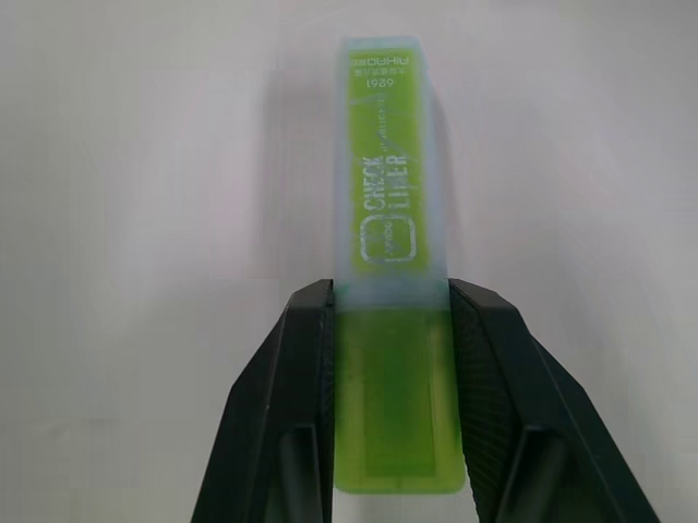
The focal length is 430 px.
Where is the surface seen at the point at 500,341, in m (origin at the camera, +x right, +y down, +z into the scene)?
(0.024, 0.013, 0.067)

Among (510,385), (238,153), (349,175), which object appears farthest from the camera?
(238,153)

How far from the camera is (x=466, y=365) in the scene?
0.250ft

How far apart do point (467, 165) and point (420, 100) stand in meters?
0.04

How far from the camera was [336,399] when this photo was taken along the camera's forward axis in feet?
0.27

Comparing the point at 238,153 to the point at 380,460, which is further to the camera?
the point at 238,153

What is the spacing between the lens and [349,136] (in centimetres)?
9.7

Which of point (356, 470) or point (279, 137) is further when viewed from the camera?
point (279, 137)

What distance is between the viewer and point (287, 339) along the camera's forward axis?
2.69 inches

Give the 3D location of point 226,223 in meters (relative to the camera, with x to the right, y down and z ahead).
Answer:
(-0.034, -0.011, 0.126)

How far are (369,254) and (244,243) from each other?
0.05m

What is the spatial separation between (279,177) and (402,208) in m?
0.05

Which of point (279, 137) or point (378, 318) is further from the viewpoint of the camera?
point (279, 137)

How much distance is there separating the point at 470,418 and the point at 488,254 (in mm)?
59

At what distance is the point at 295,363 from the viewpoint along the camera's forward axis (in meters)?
0.07

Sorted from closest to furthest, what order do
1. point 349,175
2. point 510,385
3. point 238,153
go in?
point 510,385
point 349,175
point 238,153

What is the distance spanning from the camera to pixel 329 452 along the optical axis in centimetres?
6.9

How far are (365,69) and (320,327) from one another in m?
0.07

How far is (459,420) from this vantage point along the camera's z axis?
0.257 feet

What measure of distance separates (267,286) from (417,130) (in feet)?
0.19

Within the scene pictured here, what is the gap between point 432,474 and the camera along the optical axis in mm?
77

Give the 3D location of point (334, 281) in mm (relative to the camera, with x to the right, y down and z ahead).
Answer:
(-2, 4, 87)

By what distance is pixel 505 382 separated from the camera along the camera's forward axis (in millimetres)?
62
